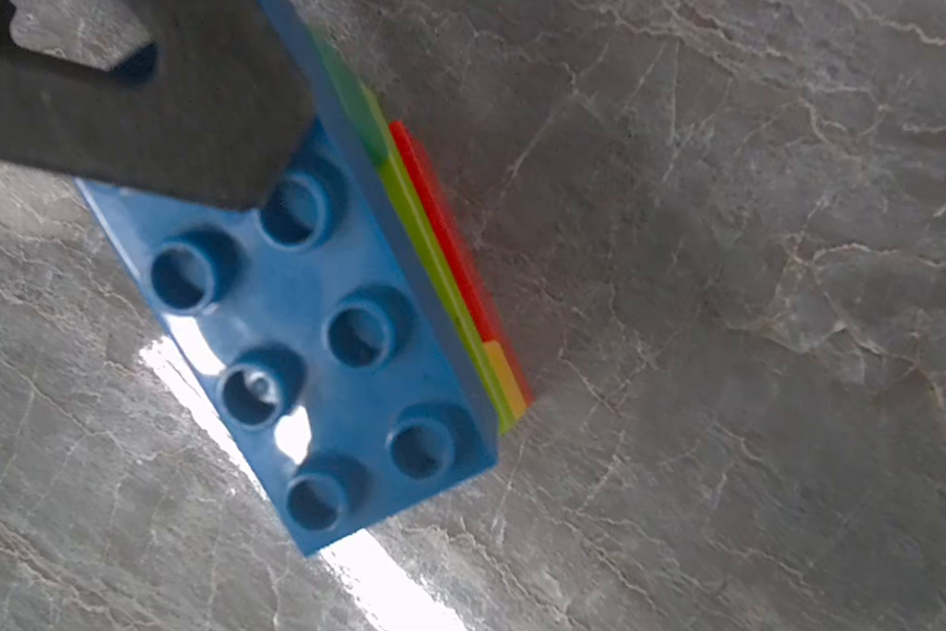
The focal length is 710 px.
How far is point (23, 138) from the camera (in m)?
0.074
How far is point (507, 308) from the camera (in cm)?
16.5
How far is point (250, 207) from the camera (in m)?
0.082
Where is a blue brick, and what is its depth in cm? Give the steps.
Location: (292, 296)
Edge pixels: (166, 329), (395, 215)
Apparent size = sqrt((395 - 166)**2 + (329 - 215)**2) = 256 px
True size ~ 3.3 cm
Depth = focal length * true size / apparent size = 710 * 3.3 / 256 = 9.2 cm
